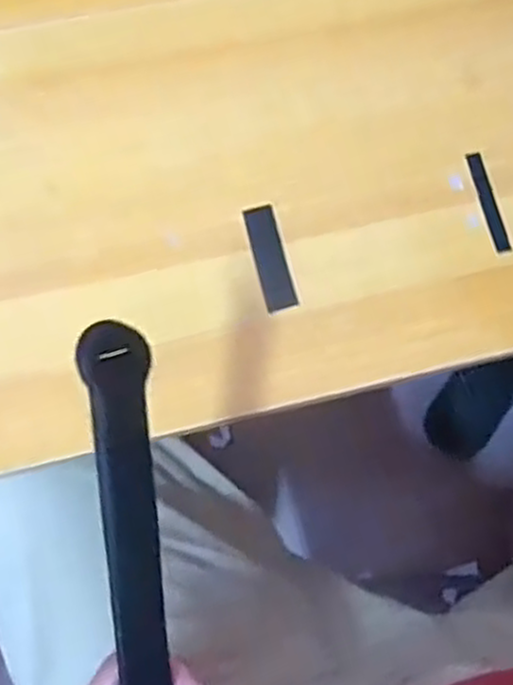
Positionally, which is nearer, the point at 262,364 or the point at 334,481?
the point at 262,364

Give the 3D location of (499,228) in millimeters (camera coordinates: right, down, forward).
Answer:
(154, -72, 452)

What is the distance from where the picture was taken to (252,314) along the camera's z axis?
1.471ft

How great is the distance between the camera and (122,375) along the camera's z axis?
0.322m

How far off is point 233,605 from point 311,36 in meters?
0.370

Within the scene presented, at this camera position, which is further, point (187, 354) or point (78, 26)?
point (78, 26)

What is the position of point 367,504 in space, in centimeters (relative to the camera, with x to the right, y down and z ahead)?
(13.7, 19.2, 93.2)

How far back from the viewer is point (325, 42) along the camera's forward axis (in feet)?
1.616

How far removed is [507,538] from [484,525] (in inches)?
1.20

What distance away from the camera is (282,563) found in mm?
539

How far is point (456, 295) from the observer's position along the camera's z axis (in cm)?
45.9

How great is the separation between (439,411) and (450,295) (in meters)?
0.469

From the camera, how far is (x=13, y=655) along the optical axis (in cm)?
46.0

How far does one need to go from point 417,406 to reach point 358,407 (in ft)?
0.241

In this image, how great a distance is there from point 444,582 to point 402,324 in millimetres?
551

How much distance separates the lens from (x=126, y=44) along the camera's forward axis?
1.615ft

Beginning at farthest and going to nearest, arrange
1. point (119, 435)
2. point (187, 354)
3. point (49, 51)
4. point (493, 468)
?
point (493, 468) > point (49, 51) > point (187, 354) > point (119, 435)

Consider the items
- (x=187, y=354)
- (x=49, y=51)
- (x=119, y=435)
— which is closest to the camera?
(x=119, y=435)

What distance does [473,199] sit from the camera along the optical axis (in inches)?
17.87

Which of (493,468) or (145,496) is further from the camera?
(493,468)

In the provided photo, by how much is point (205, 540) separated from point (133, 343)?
0.202m

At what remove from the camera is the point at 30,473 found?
0.449 meters

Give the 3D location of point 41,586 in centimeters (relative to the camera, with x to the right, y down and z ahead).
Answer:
(-11.5, 12.9, 44.7)
